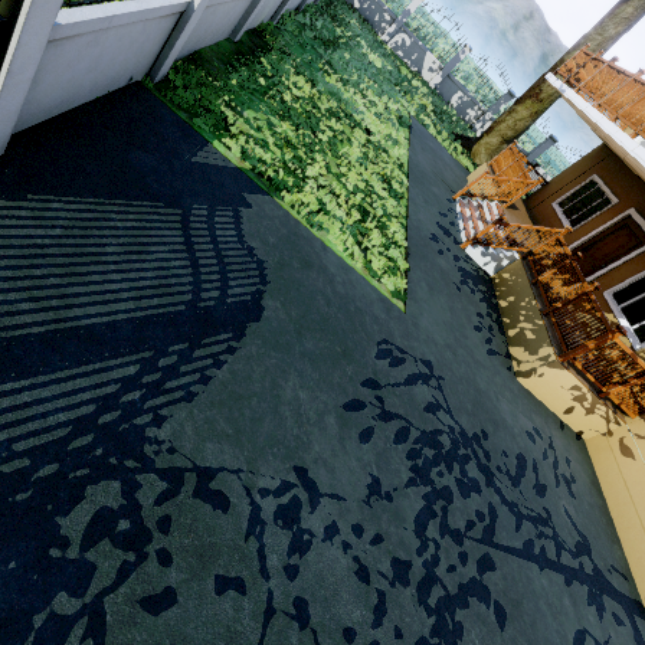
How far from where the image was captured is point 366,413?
5417 mm

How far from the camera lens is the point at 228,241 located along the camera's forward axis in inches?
208

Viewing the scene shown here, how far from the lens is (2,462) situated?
2.66m

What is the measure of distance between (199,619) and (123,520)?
789mm

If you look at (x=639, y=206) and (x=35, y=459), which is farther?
(x=639, y=206)

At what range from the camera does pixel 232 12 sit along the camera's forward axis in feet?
24.1

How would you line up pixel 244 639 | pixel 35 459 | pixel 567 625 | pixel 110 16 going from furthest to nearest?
pixel 567 625
pixel 110 16
pixel 244 639
pixel 35 459

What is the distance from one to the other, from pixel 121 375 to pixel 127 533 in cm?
111

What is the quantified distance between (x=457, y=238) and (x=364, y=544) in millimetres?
8842

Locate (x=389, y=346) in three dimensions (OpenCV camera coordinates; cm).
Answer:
(89, 30, 658)

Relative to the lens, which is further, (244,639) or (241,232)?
(241,232)

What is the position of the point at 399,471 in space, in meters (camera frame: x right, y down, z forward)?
(0.80, 1.58, 5.30)

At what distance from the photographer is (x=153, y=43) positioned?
17.2 feet

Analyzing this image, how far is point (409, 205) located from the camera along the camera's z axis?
34.8ft

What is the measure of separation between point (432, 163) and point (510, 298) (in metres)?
5.84

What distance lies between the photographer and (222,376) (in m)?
4.20

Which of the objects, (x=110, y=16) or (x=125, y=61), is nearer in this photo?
(x=110, y=16)

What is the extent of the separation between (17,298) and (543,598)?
639 centimetres

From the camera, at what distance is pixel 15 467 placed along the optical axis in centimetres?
270

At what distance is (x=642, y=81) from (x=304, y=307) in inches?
387

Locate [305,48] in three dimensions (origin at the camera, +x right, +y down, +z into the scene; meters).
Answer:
(-0.47, -7.66, 12.16)

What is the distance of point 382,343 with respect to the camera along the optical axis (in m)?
6.48

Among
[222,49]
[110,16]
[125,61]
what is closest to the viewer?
[110,16]
